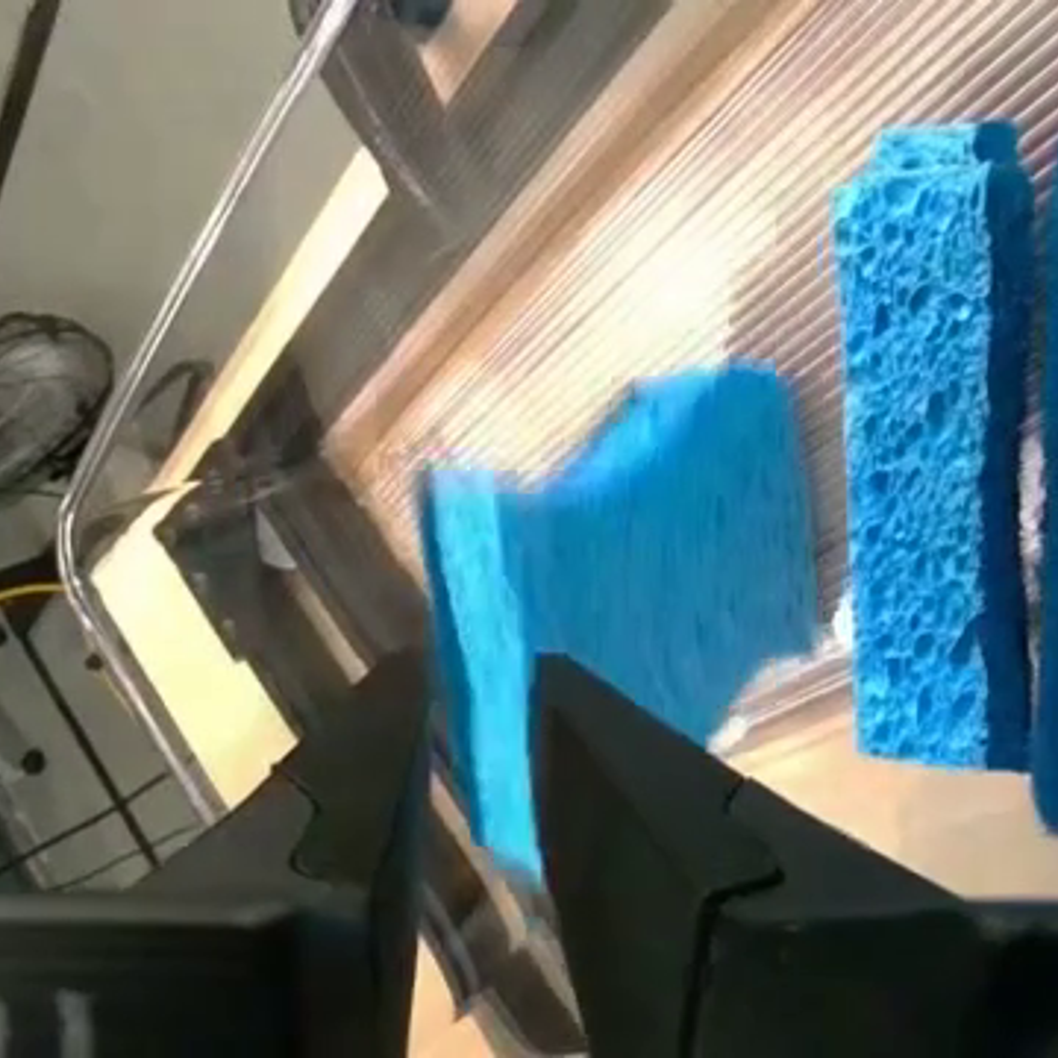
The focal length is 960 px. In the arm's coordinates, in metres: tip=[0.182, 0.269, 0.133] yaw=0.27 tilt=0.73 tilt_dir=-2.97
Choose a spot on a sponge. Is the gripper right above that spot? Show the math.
Sponge: pixel (618, 601)
Going straight down, the gripper lands at: (863, 498)
Gap right in the image ≈ -0.012 m
Gap up in the image ≈ -0.004 m
Image right, in the arm's axes = (cos(yaw), sin(yaw)) = (cos(0.27), sin(0.27)) = (0.964, 0.267)
Image up, in the arm's axes = (-sin(yaw), cos(yaw)) = (-0.267, 0.964)
Move = gap right × image right + gap up × image up = -0.012 × (0.964, 0.267) + (-0.004) × (-0.267, 0.964) = (-0.011, -0.007) m
New position = tip + move = (0.182, 0.269) + (-0.011, -0.007) = (0.171, 0.262) m
Length of the move = √((-0.011)² + (-0.007)²) = 0.013 m
Lined up (within 0.02 m)? 0.013 < 0.02, so yes
